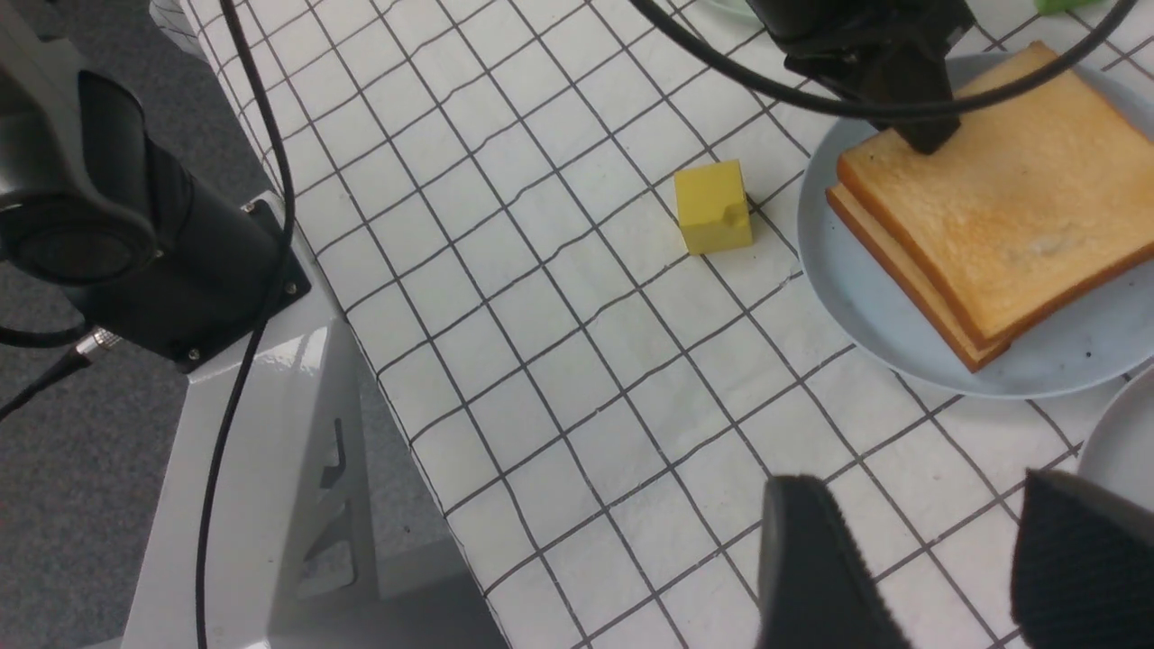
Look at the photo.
If the robot picked up the small yellow block near (710, 187), which way would it have to carry it in the image to reach the grey plate near (1092, 341), down or up?
A. up
B. down
B.

Is the small yellow block near (710, 187) too wide to fit between gripper fingers opened all the way to 2 inches?
A. Yes
B. No
B.

Relative to the grey plate near (1092, 341), is the slice on the left or the right in the image?
A. right
B. left
B.

From the camera's view, does the small yellow block near (710, 187) sit to the right or to the left of the grey plate near (1092, 341)?
A. left
B. right
A.

